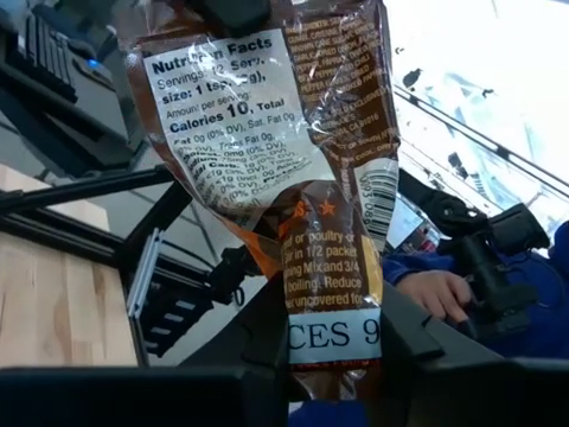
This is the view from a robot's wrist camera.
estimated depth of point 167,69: 0.3ft.
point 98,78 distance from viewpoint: 4.1ft.
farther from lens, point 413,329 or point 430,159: Point 430,159.
